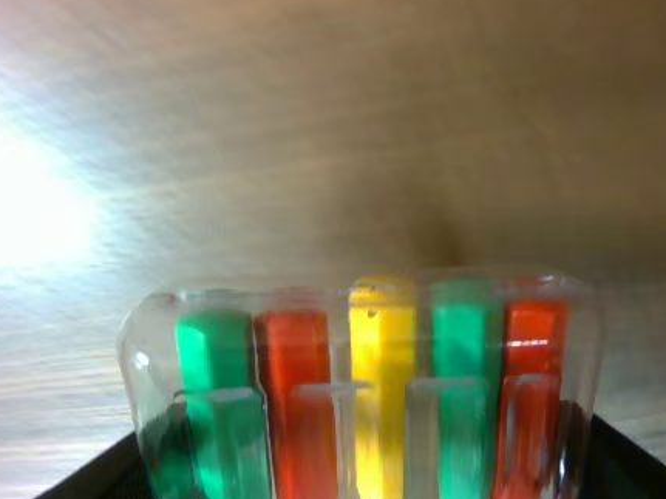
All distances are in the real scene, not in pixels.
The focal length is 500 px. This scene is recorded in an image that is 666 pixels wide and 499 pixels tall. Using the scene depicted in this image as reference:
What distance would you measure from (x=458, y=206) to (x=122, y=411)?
112 millimetres

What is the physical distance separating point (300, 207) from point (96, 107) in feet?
0.198

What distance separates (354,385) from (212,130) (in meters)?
0.089

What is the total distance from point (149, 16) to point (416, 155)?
0.253 feet

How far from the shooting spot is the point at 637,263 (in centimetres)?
12.1

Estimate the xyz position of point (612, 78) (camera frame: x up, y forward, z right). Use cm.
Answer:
(4.2, 11.5, 6.8)

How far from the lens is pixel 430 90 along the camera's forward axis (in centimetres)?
12.3

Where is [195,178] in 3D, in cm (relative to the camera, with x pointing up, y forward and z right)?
(1.9, 13.6, -3.6)

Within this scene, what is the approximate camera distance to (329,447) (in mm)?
69

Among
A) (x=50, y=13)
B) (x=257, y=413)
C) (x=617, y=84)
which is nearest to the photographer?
(x=257, y=413)

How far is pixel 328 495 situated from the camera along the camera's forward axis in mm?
69

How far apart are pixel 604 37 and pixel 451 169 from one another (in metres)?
0.048

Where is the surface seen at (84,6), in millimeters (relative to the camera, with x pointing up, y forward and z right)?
(63, 134, -64)

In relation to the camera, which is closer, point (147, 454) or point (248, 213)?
point (147, 454)

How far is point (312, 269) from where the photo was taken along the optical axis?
0.135 metres

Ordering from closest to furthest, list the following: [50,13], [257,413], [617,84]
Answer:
1. [257,413]
2. [617,84]
3. [50,13]

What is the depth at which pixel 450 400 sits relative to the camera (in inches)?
2.64

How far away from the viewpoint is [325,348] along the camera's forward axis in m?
0.067

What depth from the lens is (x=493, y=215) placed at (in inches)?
4.91

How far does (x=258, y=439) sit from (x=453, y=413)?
2.6 centimetres

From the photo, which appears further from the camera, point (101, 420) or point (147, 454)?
point (101, 420)

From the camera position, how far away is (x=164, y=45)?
13.2cm

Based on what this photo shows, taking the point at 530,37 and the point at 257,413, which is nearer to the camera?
the point at 257,413
